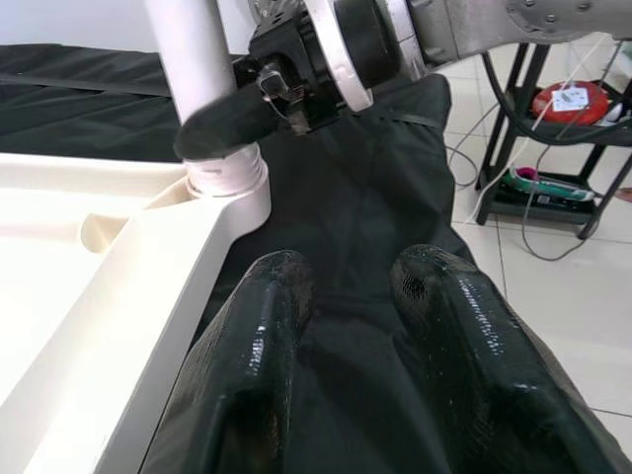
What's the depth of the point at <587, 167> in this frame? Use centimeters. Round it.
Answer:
~112 cm
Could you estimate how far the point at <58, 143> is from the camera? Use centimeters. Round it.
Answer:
~38 cm
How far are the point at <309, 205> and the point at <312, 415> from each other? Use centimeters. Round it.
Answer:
~16 cm
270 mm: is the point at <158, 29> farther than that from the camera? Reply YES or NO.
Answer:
NO
